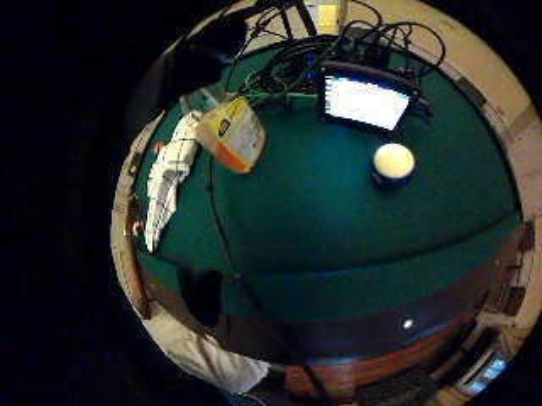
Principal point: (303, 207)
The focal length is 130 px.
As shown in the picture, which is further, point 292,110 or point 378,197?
point 292,110

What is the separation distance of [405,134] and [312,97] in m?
0.181

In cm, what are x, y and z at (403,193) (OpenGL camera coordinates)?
(13.3, 1.8, -14.0)

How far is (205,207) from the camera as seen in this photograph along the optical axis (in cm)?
19.4

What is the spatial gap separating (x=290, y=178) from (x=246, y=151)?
75 millimetres

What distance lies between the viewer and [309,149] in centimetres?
17.9

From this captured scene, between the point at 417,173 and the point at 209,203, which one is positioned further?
the point at 209,203

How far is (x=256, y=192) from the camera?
18.0 cm

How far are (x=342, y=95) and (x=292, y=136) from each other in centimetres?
9.9

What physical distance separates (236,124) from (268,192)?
0.100 m

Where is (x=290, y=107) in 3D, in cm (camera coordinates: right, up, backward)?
(-2.4, 19.3, -20.5)

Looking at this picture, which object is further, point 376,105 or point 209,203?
point 209,203

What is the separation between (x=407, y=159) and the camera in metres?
0.106

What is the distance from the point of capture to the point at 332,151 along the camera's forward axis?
0.171 meters

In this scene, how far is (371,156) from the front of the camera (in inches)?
6.28

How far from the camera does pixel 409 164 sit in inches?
4.14

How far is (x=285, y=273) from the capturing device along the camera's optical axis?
0.148 metres

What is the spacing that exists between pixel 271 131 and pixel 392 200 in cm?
21.7

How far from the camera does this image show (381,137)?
6.37 inches

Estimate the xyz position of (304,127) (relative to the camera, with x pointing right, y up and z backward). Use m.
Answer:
(0.001, 0.131, -0.189)

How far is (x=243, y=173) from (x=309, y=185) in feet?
0.363
